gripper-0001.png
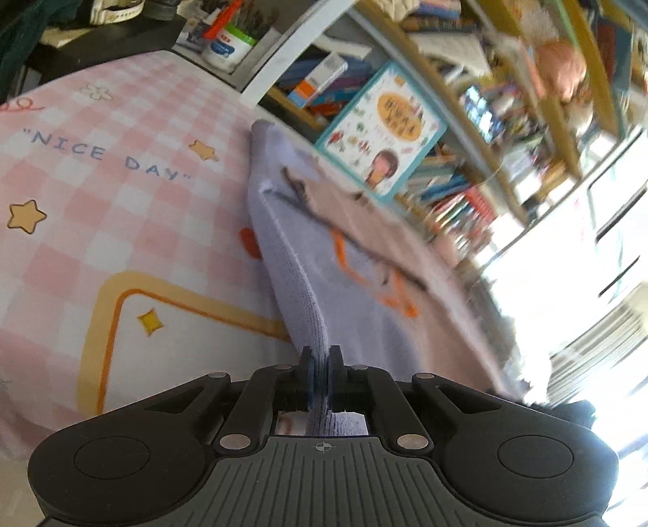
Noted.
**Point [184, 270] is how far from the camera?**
0.170 m

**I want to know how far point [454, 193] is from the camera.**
0.858 m

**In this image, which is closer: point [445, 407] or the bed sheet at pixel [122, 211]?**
point [445, 407]

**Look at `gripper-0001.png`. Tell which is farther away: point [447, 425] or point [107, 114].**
point [107, 114]

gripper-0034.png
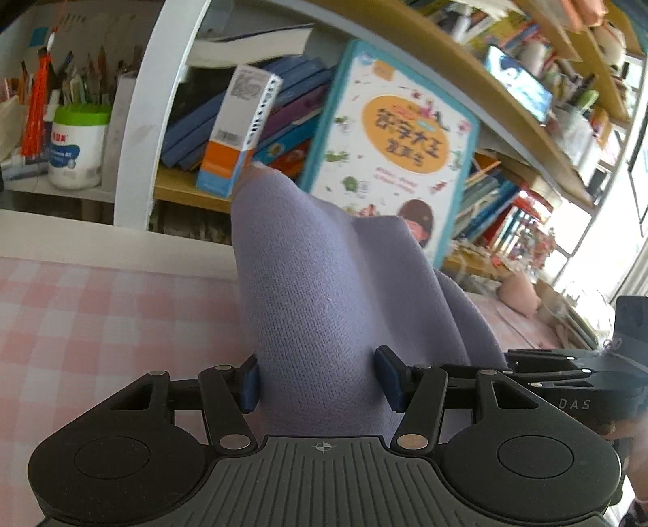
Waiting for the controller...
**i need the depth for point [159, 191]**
0.279 m

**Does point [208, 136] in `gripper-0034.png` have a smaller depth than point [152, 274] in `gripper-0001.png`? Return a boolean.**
false

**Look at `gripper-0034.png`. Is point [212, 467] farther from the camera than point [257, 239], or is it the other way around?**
point [257, 239]

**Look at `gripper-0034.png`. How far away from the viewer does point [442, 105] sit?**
0.349 m

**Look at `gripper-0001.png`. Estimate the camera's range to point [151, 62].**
0.320 m

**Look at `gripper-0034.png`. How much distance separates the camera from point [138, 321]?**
0.184 m

